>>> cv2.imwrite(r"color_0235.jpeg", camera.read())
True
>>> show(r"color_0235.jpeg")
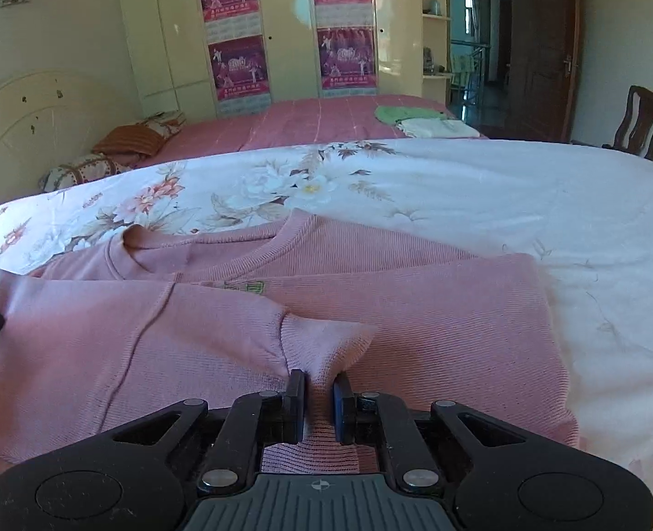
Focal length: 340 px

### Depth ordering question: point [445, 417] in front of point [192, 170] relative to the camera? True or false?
true

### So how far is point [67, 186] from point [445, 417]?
1.50 metres

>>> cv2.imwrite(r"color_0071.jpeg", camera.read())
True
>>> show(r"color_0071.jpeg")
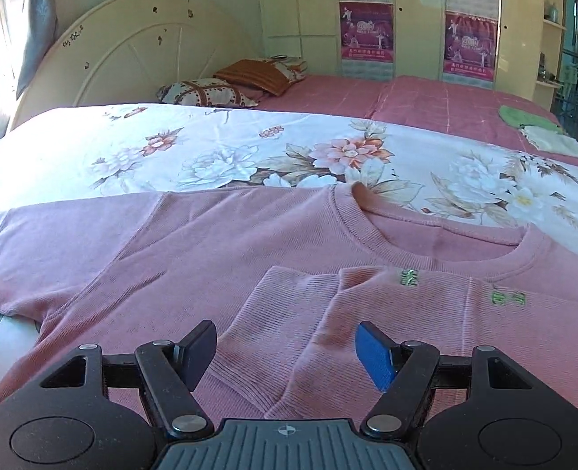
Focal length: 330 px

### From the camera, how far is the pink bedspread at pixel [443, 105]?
1.26 metres

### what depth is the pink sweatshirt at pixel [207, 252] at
0.26 metres

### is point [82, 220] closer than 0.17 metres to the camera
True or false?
false

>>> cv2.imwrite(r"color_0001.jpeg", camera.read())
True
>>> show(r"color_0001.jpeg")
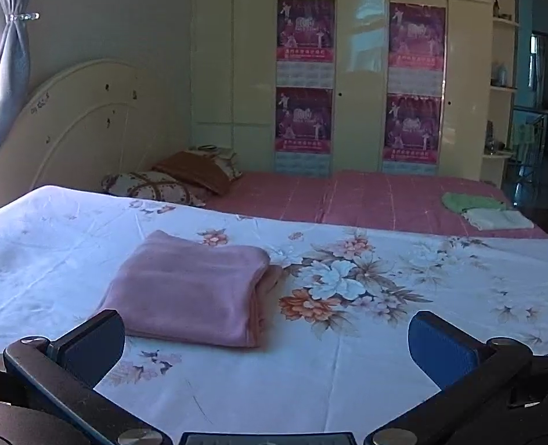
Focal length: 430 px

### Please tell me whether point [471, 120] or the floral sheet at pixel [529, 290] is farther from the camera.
point [471, 120]

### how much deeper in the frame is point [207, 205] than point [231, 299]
1.40 metres

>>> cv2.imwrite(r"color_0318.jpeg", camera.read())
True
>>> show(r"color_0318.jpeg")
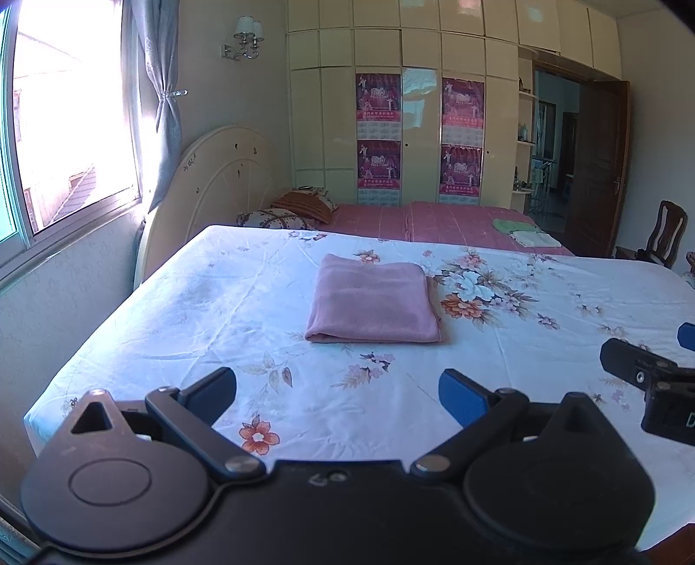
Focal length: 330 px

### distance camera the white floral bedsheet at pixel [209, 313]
0.63 metres

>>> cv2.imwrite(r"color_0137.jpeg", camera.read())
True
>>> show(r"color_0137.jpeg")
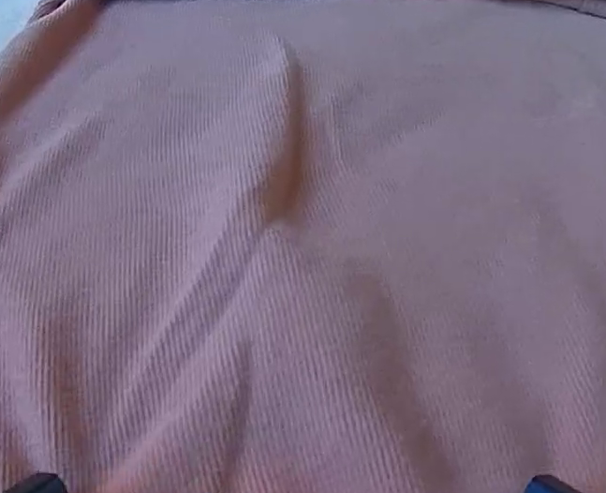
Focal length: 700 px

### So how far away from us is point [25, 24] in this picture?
0.29 metres

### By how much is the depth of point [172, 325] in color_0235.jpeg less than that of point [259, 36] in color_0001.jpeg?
2.55 metres

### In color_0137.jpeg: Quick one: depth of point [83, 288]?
0.18 metres

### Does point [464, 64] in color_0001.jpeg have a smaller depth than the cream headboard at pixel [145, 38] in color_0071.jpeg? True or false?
false

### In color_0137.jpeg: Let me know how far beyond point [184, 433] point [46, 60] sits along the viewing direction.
0.11 metres

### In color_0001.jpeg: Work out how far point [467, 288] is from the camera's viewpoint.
0.71 metres

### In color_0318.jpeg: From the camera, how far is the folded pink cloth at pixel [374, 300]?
0.61 metres

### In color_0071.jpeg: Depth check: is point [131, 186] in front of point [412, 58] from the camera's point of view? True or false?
true

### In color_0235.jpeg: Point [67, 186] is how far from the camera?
1.06 metres

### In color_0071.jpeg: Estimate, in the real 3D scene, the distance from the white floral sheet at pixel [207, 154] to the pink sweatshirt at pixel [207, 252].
0.20 metres

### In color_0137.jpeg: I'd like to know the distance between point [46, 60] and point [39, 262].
0.11 metres

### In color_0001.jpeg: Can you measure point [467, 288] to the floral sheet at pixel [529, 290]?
0.13 metres

